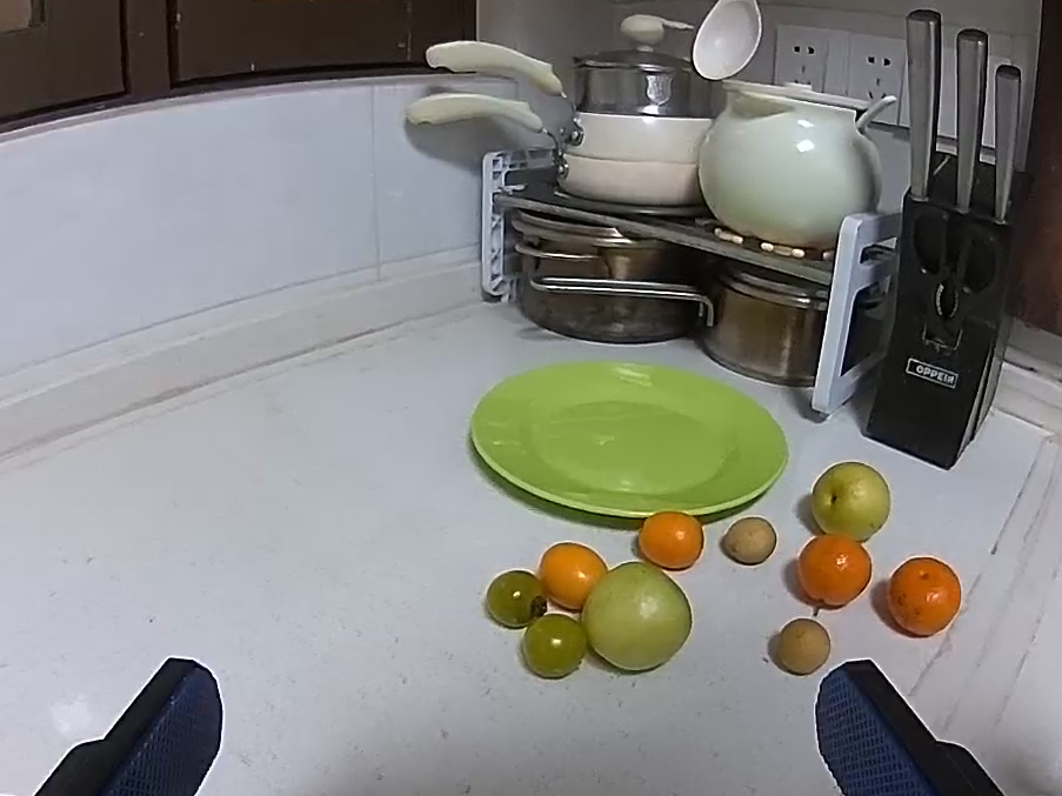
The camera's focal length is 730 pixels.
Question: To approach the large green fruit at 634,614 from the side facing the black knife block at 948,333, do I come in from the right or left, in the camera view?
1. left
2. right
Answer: 2. right

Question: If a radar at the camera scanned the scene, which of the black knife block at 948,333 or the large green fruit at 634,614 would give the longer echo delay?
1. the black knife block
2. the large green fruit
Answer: 1. the black knife block

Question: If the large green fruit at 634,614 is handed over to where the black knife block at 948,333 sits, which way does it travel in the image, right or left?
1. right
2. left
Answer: 1. right

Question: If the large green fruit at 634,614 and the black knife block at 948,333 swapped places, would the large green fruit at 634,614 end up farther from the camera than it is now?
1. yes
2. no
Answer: 1. yes

